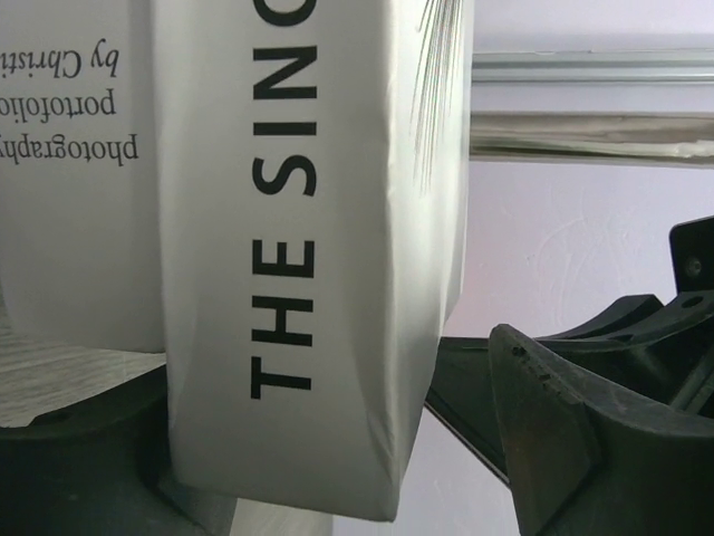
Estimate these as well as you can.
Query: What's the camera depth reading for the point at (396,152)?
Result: Looks like 67 mm.
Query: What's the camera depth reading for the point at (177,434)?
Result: Looks like 82 mm.
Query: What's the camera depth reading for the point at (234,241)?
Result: Looks like 73 mm.
